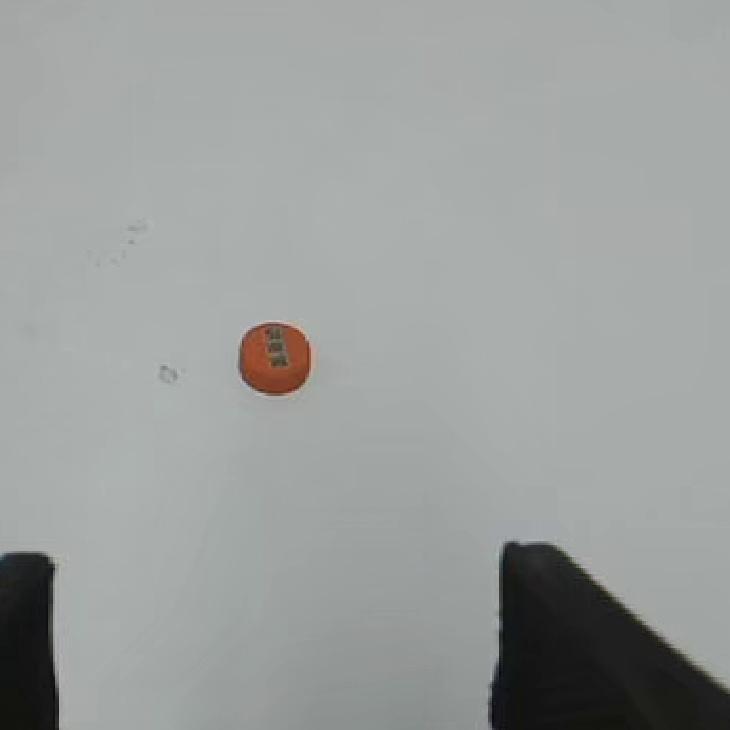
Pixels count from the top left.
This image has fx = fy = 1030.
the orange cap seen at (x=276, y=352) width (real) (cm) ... 2.8
